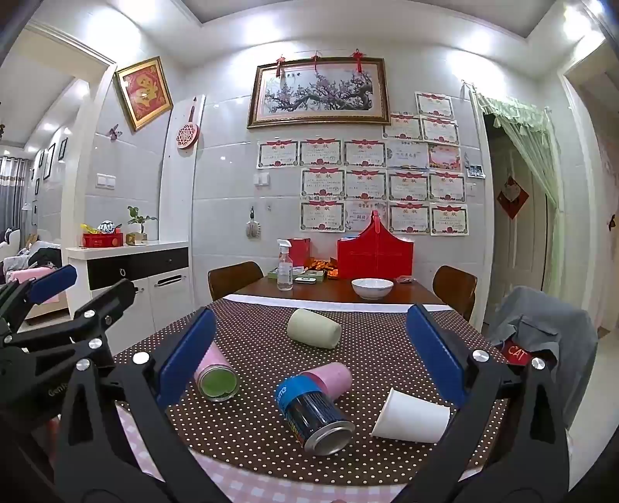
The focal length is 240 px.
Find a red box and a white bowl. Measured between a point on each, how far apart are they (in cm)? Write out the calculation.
Red box: at (375, 254), depth ~ 123.4 cm
White bowl: at (370, 289), depth ~ 86.0 cm
Difference in the image plane ~ 15.8 cm
Depth difference = 123.4 - 86.0 = 37.4 cm
Total distance = sqrt(difference in the image plane**2 + depth difference**2) = sqrt(15.8**2 + 37.4**2) = 40.6 cm
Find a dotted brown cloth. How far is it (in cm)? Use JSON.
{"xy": [243, 432], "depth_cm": 23.5}
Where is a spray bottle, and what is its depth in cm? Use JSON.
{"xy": [284, 269], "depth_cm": 102.8}
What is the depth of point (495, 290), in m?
1.897
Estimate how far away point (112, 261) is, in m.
0.928
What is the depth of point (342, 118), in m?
1.418
